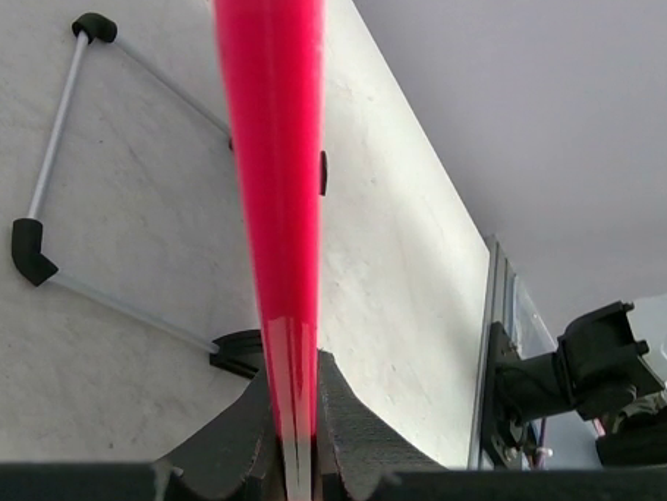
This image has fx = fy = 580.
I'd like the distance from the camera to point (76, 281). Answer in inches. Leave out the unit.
8.6

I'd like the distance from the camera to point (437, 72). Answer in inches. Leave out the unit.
30.7

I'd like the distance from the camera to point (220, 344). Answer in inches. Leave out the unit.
10.7

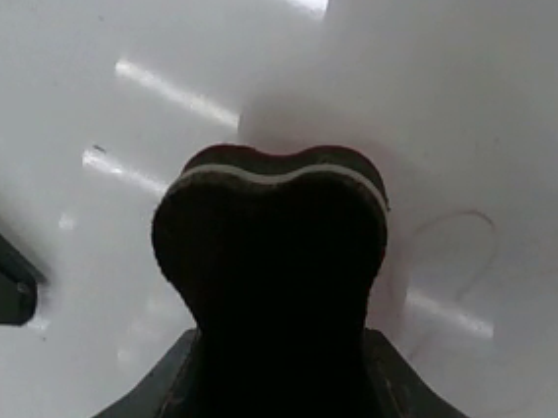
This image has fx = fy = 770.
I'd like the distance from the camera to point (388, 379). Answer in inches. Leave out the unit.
4.5

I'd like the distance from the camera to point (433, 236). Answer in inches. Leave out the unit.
6.6

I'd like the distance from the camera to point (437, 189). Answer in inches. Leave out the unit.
6.5

